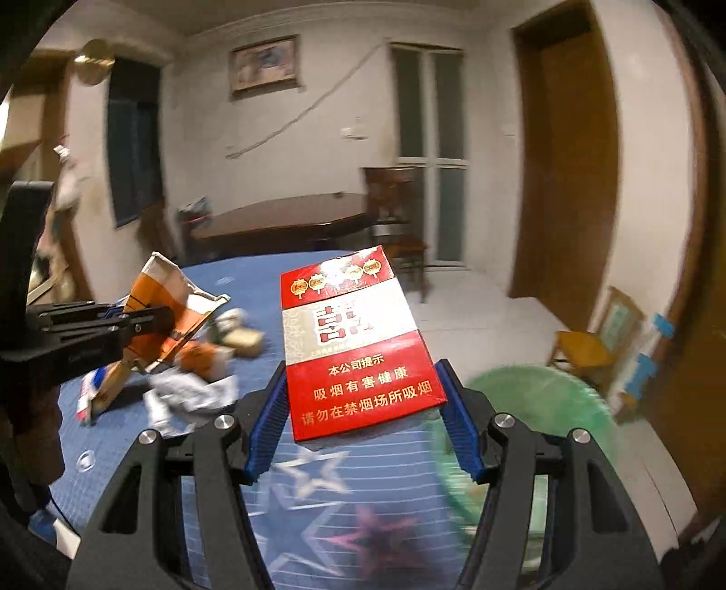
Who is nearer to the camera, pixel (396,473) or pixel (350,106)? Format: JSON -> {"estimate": "pixel (396,473)"}
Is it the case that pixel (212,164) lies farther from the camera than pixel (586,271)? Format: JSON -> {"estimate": true}
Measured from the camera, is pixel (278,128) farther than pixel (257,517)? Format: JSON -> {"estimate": true}
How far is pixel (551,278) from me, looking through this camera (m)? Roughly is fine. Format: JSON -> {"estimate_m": 1.6}
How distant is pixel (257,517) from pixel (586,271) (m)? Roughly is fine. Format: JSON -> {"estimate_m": 1.8}
